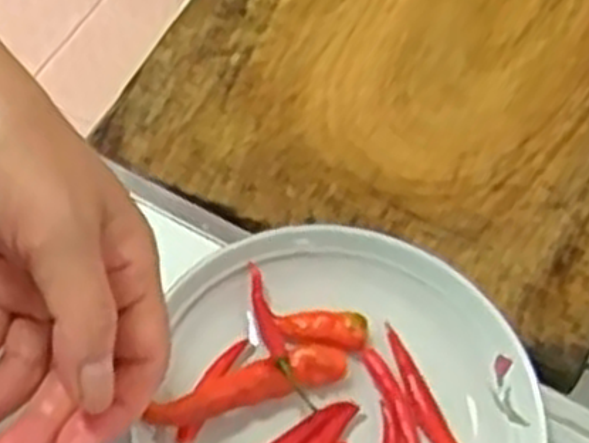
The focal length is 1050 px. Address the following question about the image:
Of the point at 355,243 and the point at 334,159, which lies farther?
the point at 334,159

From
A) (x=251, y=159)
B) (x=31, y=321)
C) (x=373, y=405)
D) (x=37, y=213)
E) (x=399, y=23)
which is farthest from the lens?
(x=399, y=23)

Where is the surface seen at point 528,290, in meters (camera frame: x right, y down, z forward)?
(0.131, 0.038, 0.603)

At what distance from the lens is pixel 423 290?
1.653 feet

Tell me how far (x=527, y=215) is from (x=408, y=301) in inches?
6.28

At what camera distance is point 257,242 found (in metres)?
0.508

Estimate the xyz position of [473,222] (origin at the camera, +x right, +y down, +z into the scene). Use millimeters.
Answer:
(105, 0, 628)

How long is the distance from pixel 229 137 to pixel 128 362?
307 mm

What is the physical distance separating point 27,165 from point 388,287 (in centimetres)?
23.6

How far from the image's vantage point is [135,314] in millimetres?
344

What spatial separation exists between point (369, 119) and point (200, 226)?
16.7 centimetres

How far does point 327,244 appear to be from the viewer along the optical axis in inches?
20.16

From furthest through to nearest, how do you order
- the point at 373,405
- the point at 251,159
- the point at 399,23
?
the point at 399,23 > the point at 251,159 > the point at 373,405

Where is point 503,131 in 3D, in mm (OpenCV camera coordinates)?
(130, -57, 665)

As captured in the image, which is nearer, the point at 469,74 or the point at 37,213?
the point at 37,213

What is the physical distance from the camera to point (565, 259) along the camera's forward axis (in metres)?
0.615

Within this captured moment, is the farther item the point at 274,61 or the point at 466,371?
the point at 274,61

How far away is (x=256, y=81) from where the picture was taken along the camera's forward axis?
25.96 inches

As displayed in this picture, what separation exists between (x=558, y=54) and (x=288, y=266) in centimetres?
29.4

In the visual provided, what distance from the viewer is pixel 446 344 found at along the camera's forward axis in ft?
1.623

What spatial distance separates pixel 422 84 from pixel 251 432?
0.300m

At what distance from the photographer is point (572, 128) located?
66.5cm

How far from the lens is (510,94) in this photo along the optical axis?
2.264ft
